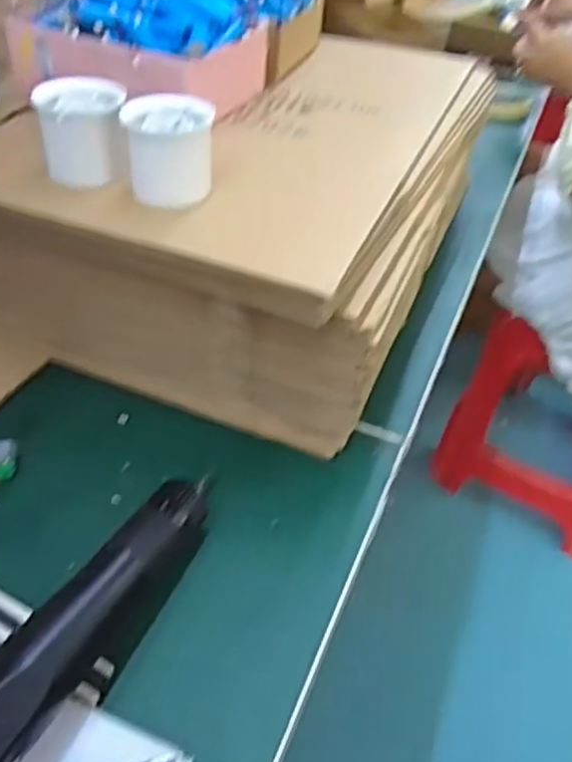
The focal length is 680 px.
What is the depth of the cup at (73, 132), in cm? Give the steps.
Edges: (78, 76), (78, 188)
True size ≈ 7.4 cm
Size in the image = 188 - 76 = 112 px
Distance = focal length · true size / size in the image = 680 · 7.4 / 112 = 44.9 cm
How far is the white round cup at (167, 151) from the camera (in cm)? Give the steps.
Edges: (168, 93), (168, 209)
True size ≈ 7.4 cm
Size in the image = 209 - 93 = 116 px
Distance = focal length · true size / size in the image = 680 · 7.4 / 116 = 43.4 cm
